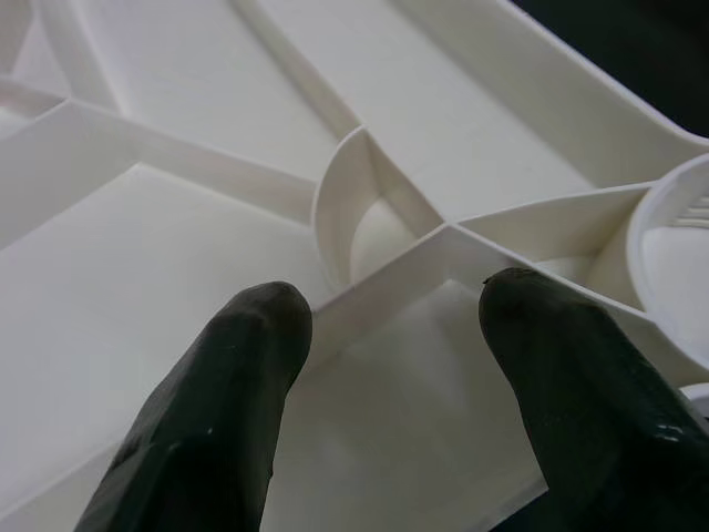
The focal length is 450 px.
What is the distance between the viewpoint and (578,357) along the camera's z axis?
0.214ft

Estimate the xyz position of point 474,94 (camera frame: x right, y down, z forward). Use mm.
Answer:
(44, -66, 173)

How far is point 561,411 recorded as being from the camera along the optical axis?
0.222ft

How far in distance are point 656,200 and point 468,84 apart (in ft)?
0.295

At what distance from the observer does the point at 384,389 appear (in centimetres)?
12.3

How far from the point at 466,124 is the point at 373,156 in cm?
3.8

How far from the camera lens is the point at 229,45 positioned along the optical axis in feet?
0.675

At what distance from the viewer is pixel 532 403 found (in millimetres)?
79

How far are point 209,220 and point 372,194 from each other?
2.34 inches

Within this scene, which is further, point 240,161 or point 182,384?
point 240,161

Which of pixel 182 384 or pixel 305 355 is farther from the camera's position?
pixel 305 355

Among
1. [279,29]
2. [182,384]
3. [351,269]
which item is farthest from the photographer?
[279,29]

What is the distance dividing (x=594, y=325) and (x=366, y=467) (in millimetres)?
70

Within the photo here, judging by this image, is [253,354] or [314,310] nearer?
[253,354]

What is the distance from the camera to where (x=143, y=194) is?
0.563 ft

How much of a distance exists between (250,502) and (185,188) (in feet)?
0.442

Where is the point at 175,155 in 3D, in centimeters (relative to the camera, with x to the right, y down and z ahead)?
(-7.0, -4.1, 16.9)

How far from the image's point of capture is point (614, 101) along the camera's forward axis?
5.48 inches

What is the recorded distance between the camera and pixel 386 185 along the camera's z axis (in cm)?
15.7

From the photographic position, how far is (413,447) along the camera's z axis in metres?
0.114

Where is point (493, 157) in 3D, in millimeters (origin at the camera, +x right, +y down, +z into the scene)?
(46, -37, 157)

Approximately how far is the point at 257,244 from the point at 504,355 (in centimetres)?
9.4

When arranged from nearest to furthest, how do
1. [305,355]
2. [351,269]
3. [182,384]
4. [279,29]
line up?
[182,384] → [305,355] → [351,269] → [279,29]
